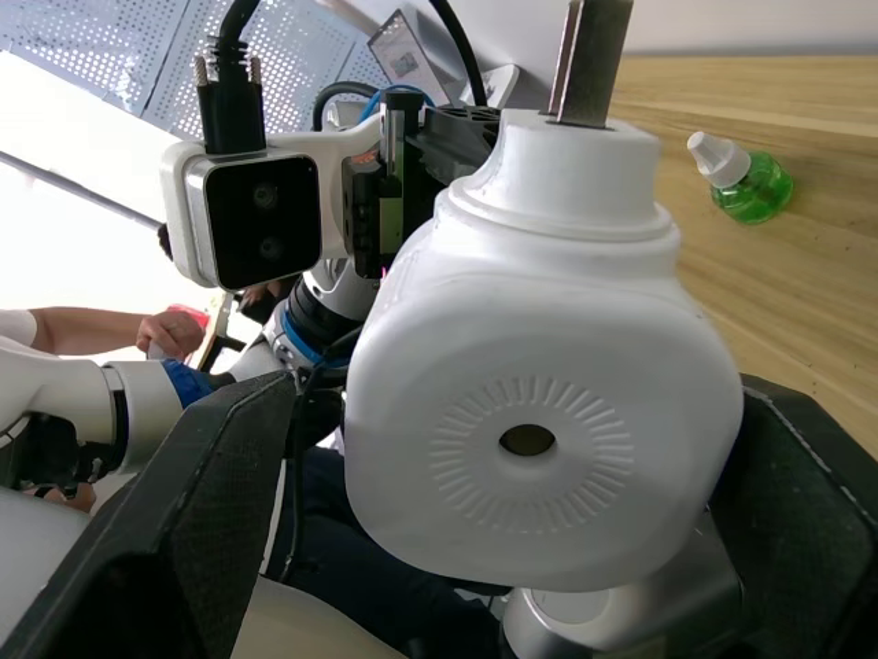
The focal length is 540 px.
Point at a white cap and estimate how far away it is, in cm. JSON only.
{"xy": [733, 175], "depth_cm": 36.6}
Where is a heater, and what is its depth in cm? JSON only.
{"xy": [534, 413], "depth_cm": 7.8}
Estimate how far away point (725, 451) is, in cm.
7.8
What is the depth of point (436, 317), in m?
0.071
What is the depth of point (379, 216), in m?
0.180
